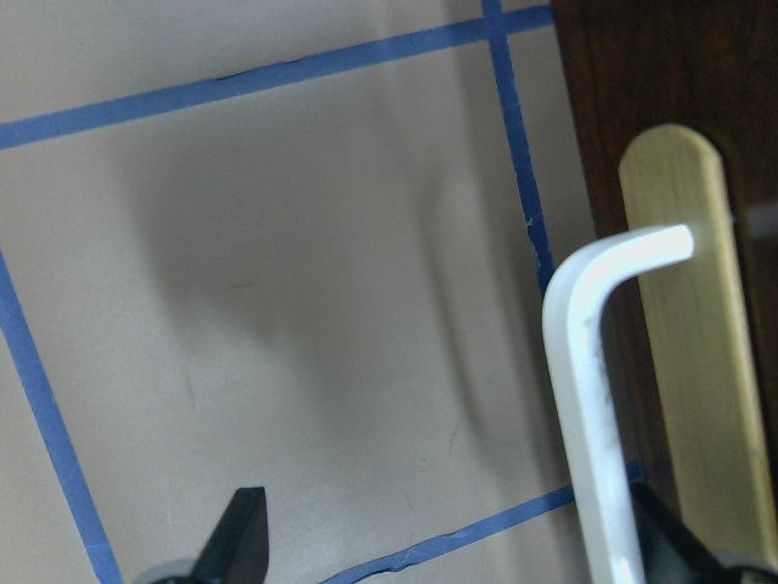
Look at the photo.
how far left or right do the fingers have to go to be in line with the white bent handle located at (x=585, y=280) Something like 3.8 centimeters right.
